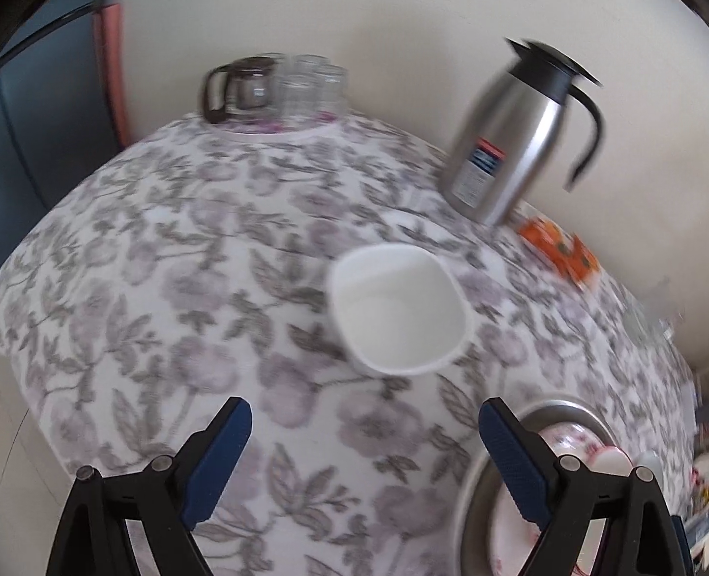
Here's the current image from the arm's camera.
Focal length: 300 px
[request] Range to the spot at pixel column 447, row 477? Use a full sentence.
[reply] From the lens, the spot at pixel column 447, row 477 is about 21.1 cm away.
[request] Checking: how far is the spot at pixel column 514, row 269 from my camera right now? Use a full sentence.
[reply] Relative to the camera, the spot at pixel column 514, row 269 sits at a depth of 35.5 cm.
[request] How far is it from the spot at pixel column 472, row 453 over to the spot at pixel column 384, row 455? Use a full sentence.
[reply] The estimated distance from the spot at pixel column 384, row 455 to the spot at pixel column 472, row 453 is 8.3 cm.
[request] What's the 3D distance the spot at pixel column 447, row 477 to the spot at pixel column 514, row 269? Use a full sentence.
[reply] The direct distance between the spot at pixel column 447, row 477 and the spot at pixel column 514, row 269 works out to 27.0 cm.
